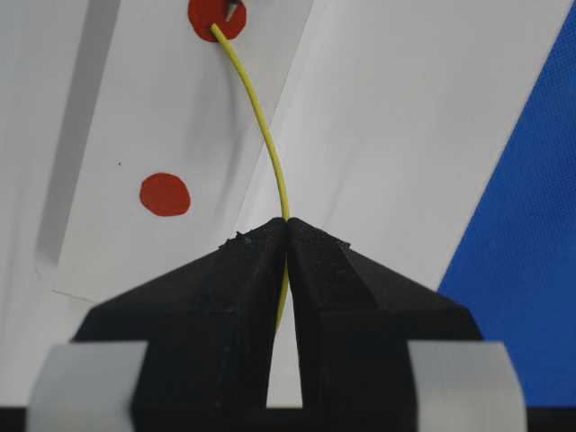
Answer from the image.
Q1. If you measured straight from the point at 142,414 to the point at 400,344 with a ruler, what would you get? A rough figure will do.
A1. Around 3 cm.

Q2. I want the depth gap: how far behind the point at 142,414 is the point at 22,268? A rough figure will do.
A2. Around 16 cm.

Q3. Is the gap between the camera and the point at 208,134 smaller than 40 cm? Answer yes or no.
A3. Yes.

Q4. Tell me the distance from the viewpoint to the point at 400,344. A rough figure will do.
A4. Around 7 cm.

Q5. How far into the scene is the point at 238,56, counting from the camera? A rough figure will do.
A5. Around 18 cm.

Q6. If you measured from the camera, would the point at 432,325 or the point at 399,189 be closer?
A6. The point at 432,325.

